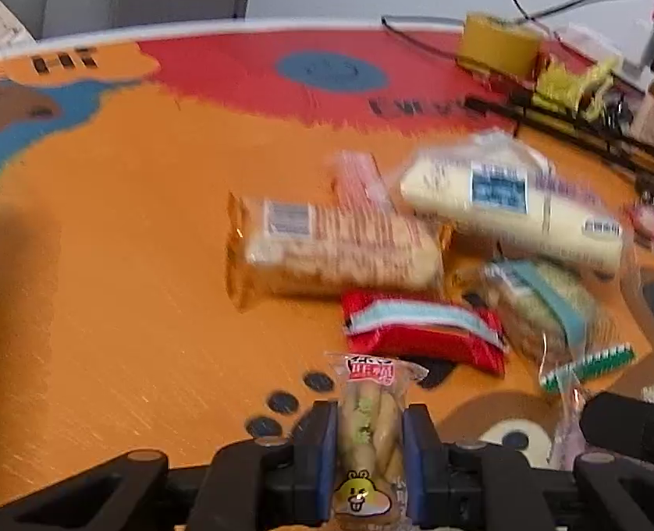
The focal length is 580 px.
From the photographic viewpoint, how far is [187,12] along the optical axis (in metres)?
1.899

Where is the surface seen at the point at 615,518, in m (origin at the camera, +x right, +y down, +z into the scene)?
(0.041, 0.036, 0.070)

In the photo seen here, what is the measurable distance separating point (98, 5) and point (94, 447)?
0.856 metres

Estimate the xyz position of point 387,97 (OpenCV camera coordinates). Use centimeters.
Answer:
(4.7, -13.4, 45.0)

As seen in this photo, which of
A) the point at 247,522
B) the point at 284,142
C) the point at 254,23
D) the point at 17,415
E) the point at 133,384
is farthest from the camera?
the point at 254,23

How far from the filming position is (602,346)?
0.250 m

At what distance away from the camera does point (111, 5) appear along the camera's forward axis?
0.842m

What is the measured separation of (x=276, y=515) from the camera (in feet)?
0.324

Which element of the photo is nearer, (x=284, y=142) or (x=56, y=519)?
(x=56, y=519)

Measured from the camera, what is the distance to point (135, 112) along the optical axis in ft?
1.206

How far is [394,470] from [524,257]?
0.595 ft

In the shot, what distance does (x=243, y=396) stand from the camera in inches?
8.39

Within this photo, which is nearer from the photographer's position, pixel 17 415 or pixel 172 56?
pixel 17 415

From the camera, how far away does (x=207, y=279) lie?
258 millimetres

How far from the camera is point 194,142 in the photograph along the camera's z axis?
1.139ft

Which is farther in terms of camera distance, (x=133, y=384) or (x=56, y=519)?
(x=133, y=384)

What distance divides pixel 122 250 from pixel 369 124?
21.1cm

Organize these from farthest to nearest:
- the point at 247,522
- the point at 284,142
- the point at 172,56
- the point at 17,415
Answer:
the point at 172,56 → the point at 284,142 → the point at 17,415 → the point at 247,522

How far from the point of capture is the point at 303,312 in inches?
9.94

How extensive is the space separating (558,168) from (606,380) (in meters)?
0.212

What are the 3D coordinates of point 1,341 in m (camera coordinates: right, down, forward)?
(-0.133, 0.030, 0.209)

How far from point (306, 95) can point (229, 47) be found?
110 millimetres

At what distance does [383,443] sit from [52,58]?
16.97 inches
